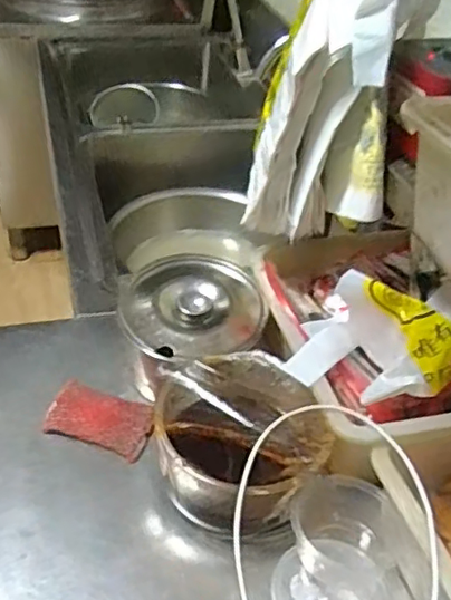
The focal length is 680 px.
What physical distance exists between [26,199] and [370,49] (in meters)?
1.962

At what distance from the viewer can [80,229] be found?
1072 mm

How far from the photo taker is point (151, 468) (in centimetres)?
75.5

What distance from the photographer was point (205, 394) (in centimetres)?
70.9

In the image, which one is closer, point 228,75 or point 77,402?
point 77,402

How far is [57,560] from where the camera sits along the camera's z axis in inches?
25.83

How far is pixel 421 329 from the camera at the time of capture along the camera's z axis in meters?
0.668

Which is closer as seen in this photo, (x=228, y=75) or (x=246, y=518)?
(x=246, y=518)

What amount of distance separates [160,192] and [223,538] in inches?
35.18

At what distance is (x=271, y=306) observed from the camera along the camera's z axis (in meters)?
0.811

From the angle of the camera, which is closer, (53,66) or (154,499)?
(154,499)

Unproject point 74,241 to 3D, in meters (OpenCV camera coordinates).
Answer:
(-0.240, -0.093, 1.070)

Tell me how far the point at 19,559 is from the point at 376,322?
0.418 m

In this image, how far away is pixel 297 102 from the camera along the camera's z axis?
69.5 centimetres

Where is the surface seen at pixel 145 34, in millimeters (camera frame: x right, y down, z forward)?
(-223, -743, 1867)

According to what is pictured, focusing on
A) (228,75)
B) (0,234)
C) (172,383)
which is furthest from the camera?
(0,234)

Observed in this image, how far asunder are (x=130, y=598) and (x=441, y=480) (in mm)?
331

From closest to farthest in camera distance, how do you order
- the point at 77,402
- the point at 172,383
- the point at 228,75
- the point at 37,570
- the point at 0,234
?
the point at 37,570 → the point at 172,383 → the point at 77,402 → the point at 228,75 → the point at 0,234

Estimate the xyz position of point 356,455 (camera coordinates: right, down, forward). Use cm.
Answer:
(12.9, 15.3, 68.5)

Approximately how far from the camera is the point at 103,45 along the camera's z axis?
182.8 cm

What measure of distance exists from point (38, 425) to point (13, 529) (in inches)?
5.17

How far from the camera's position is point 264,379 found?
2.458 feet

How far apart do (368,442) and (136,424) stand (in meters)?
0.266
